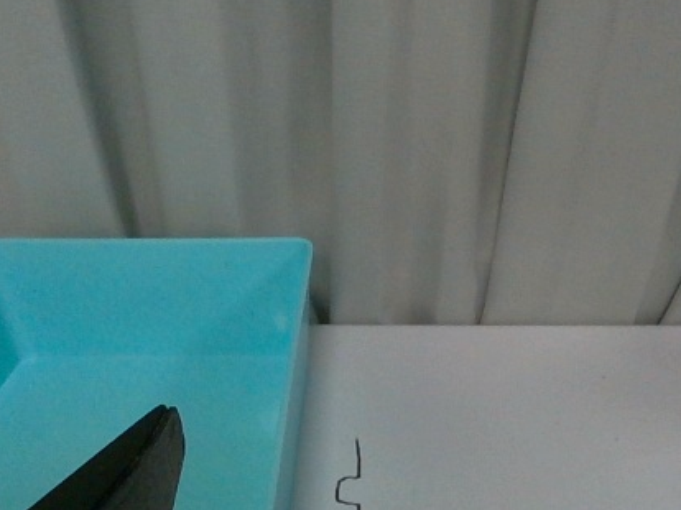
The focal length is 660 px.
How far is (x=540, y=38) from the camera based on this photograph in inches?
15.97

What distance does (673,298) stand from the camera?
53.4cm

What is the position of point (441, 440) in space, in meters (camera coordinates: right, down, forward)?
(0.069, 0.125, 0.438)

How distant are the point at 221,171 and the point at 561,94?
238mm

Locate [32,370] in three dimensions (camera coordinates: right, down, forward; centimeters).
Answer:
(-23.0, 8.7, 50.0)

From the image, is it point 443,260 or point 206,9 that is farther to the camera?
point 443,260

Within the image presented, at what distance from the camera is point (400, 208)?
48.9 cm

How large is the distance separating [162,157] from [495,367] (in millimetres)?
293

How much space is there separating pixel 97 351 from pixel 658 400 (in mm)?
424

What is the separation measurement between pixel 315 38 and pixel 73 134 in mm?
176

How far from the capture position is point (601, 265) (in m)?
0.509

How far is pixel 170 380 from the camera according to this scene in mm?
486

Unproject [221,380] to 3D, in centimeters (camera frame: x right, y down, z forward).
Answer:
(-8.7, 9.3, 48.5)

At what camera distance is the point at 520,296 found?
0.533m

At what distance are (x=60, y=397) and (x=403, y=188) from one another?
0.289 meters

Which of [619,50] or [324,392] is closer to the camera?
[619,50]

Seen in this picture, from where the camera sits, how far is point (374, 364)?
506mm

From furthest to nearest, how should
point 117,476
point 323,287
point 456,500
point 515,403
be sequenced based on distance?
point 323,287 → point 515,403 → point 456,500 → point 117,476

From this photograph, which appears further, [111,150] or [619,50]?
[111,150]

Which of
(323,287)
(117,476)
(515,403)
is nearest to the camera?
(117,476)

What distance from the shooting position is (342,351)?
0.521 m

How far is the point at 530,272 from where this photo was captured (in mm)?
516

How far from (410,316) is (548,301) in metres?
0.115
